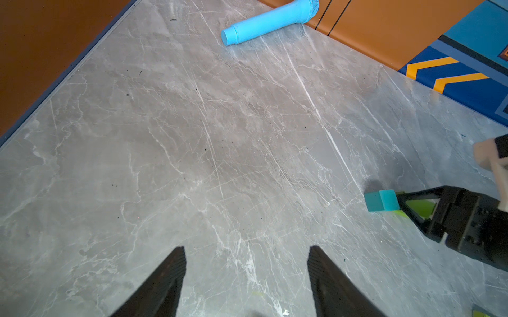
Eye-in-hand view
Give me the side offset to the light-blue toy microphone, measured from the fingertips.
11.3 centimeters right

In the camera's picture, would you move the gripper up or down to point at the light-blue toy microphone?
up

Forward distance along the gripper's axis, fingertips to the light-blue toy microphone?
39.5 centimeters

